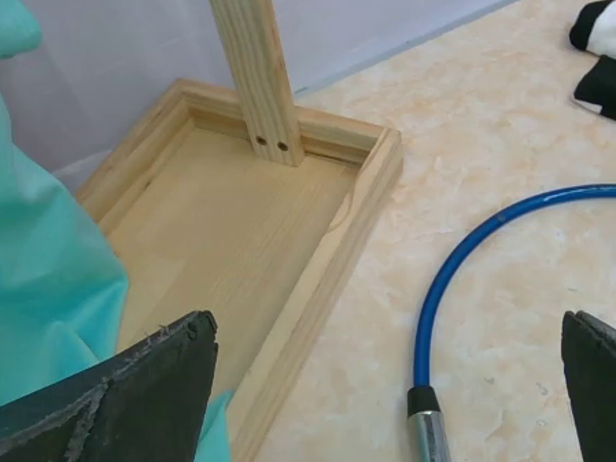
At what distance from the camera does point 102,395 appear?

9.6 centimeters

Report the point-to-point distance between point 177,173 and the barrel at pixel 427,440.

35.2 centimeters

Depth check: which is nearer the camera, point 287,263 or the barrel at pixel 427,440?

the barrel at pixel 427,440

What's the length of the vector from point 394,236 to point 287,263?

9.5 centimeters

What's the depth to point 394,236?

51.0 centimeters

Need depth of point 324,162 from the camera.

57.0 centimeters

